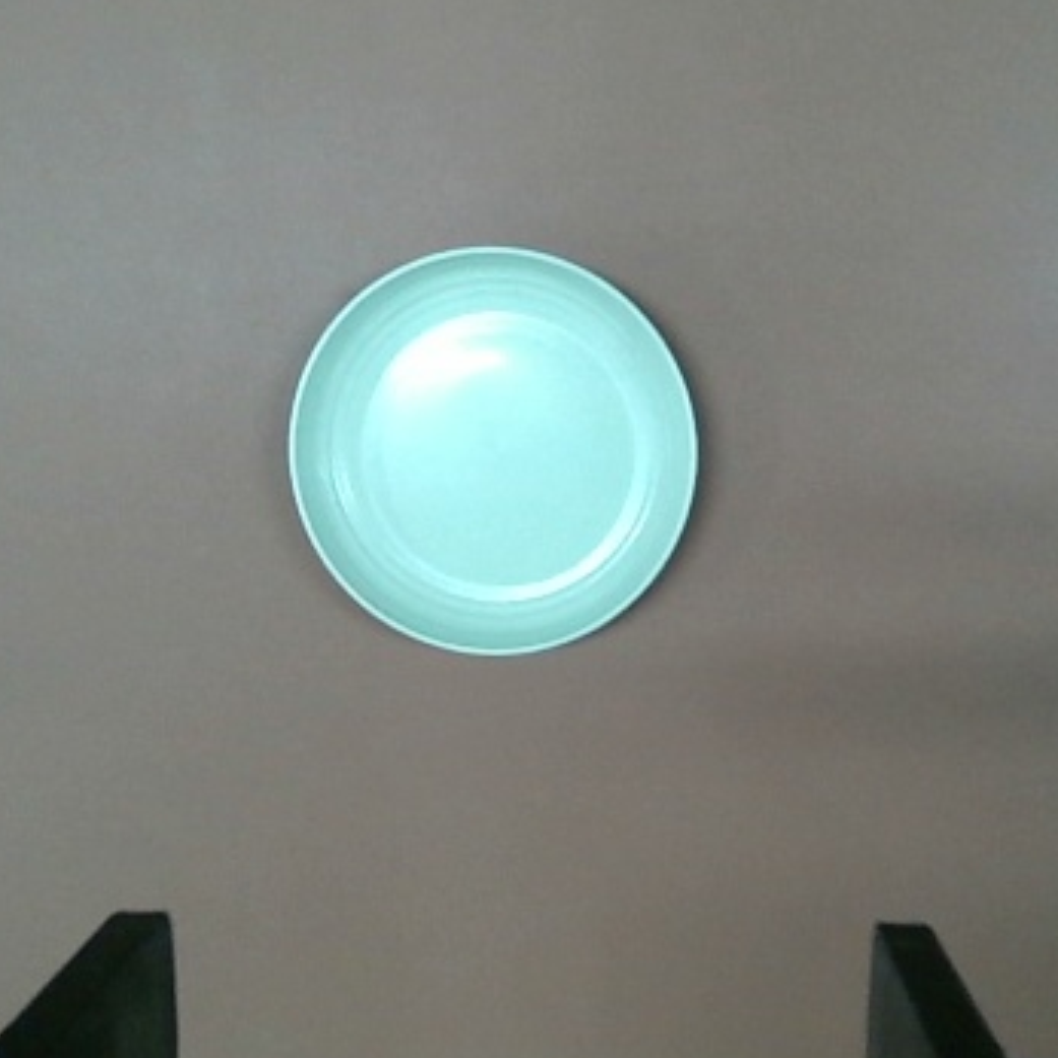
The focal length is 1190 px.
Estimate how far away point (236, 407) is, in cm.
60.0
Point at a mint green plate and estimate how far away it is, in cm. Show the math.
Pixel: (492, 446)
Edge pixels: (493, 248), (493, 654)
Size in pixels = 654 - 248 = 406 px
Real size ≈ 20.0 cm
Depth = focal length × real size / size in pixels = 1190 × 20.0 / 406 = 58.6 cm
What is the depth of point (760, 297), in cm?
58.7
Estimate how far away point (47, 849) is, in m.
0.637
